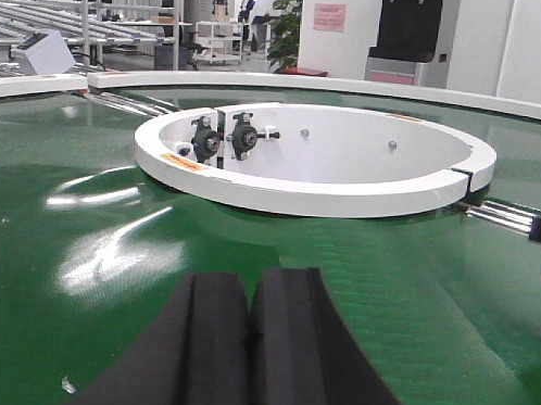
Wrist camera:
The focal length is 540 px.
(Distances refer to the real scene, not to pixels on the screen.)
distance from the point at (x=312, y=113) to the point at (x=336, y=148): 9.2 centimetres
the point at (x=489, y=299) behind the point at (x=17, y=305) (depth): 7.3 centimetres
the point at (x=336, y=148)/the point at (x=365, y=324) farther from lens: The point at (x=336, y=148)
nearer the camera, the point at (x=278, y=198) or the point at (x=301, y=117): The point at (x=278, y=198)
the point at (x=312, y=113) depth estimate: 116.2 centimetres
